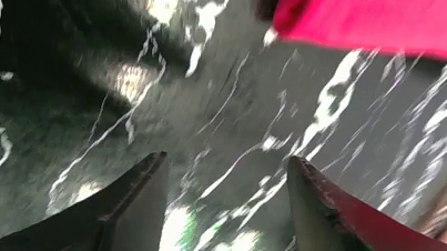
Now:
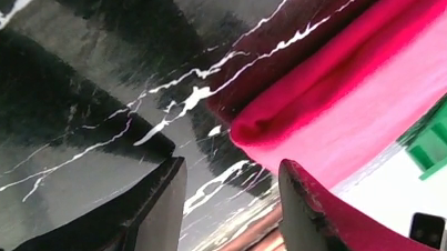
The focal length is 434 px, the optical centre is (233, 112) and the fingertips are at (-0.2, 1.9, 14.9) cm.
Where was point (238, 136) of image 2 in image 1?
[284, 29]
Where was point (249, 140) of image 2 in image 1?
[292, 28]
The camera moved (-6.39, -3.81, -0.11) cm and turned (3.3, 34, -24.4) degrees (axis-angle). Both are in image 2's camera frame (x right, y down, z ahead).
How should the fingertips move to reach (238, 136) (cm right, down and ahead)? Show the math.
In image 1: (284, 29)
Lens distortion: small
Without the rotation = (284, 29) rotated by (-3.3, -34, 24.4) degrees = (48, 21)
Shift in x = 48 − 238 = -190 px
Pixels from centre = 48 − 233 = -185 px
Depth = (focal length × move right − pixels from centre × move ahead) / shift = (434 × (-6.39) − (-185) × (-0.11)) / (-190) = (-2773.26 − 20.35) / (-190) = -2793.61 / (-190) = 14.7 cm
Right of the camera = (x − centre x) × depth / focal length = (238 − 233) × 14.7 / 434 = 0.2 cm
Down from the camera = (y − centre y) × depth / focal length = (136 − 112) × 14.7 / 434 = 0.8 cm
From the fingertips = (right, down, depth) − fingertips = (0.2, 0.8, 14.7) − (-0.2, 1.9, 14.9) = (0.4, -1.1, -0.2) cm
Would closing now pinch that exact spot? maybe
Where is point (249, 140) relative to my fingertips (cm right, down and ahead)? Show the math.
In image 1: (292, 28)
Lens distortion: small
Without the rotation = (292, 28) rotated by (-3.3, -34, 24.4) degrees = (57, 24)
Shift in x = 57 − 249 = -192 px
Pixels from centre = 57 − 233 = -176 px
Depth = (focal length × move right − pixels from centre × move ahead) / shift = (434 × (-6.39) − (-176) × (-0.11)) / (-192) = (-2773.26 − 19.36) / (-192) = -2792.62 / (-192) = 14.5 cm
Right of the camera = (x − centre x) × depth / focal length = (249 − 233) × 14.5 / 434 = 0.5 cm
Down from the camera = (y − centre y) × depth / focal length = (140 − 112) × 14.5 / 434 = 0.9 cm
From the fingertips = (right, down, depth) − fingertips = (0.5, 0.9, 14.5) − (-0.2, 1.9, 14.9) = (0.7, -1.0, -0.4) cm
Would closing now pinch that exact spot? yes
